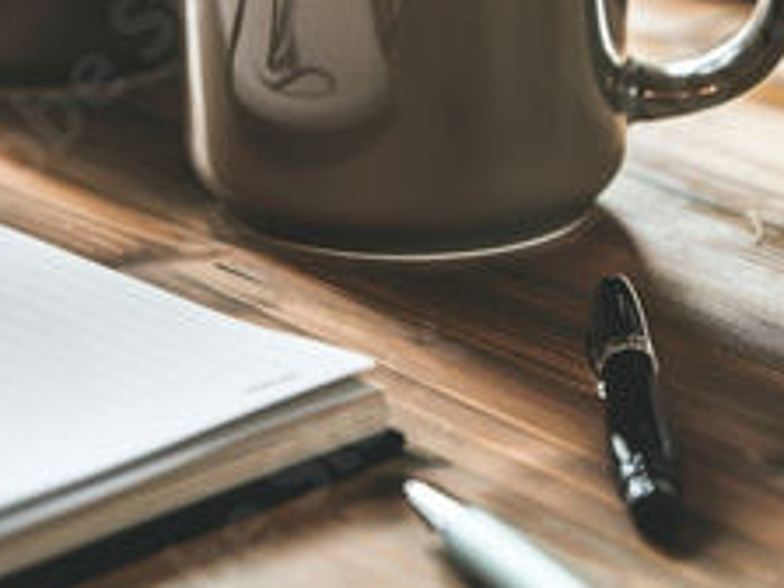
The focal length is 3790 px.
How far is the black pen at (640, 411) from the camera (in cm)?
69.4
